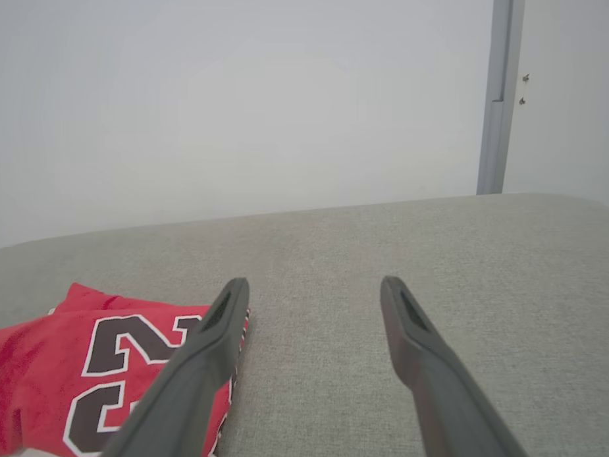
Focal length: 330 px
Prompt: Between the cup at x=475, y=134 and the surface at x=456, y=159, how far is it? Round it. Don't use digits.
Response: No cup in view.

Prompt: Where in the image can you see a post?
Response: x=498, y=93

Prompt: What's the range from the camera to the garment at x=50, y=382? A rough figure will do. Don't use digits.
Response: Two hundred one millimetres.

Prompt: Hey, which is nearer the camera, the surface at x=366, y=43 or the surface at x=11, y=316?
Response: The surface at x=11, y=316.

